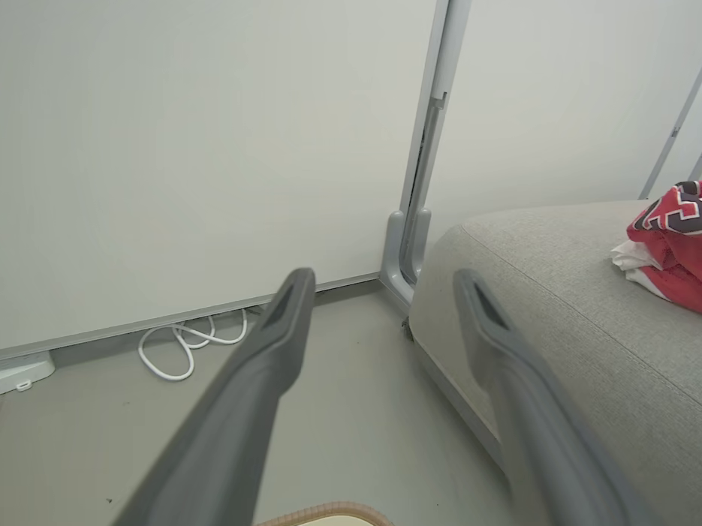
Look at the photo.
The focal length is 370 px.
- If you measured straight from the point at x=94, y=153 to the point at x=326, y=353 with a ruler, what would you get in mm? Digits only.
= 511
- Can you tell me which is farther away, the point at x=94, y=153 or the point at x=615, y=395?
= point at x=94, y=153
- Give the depth of the point at x=126, y=58 relative to the camera. Report lengths in mm. Digits only.
= 497
- The point at x=291, y=457 farther than the point at x=111, y=59 by in mm? Digits only.
= 87
- Could you estimate how far the point at x=326, y=353 is from the camera in mm? Digits only.
= 767
- What is the direct line distance between the point at x=111, y=59 and the point at x=4, y=271 in mm? Digits only.
= 342
